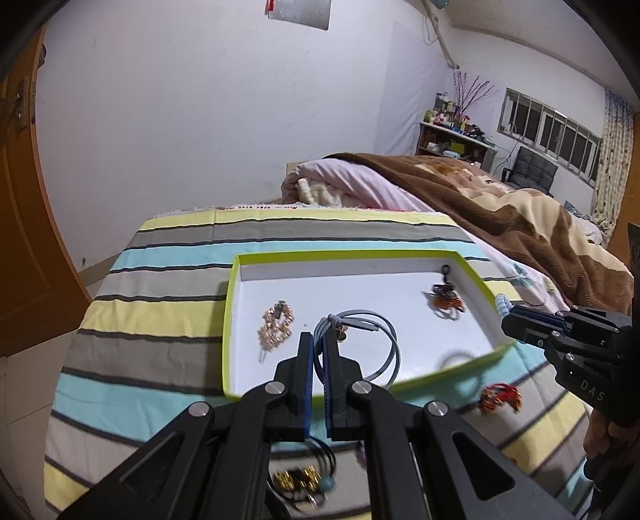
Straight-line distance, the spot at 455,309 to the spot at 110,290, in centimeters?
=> 41.0 cm
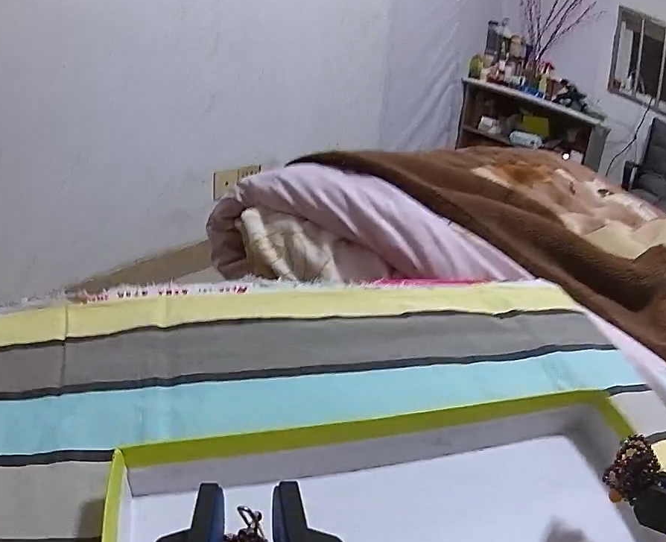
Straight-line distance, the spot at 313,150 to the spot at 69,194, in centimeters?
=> 86.5 cm
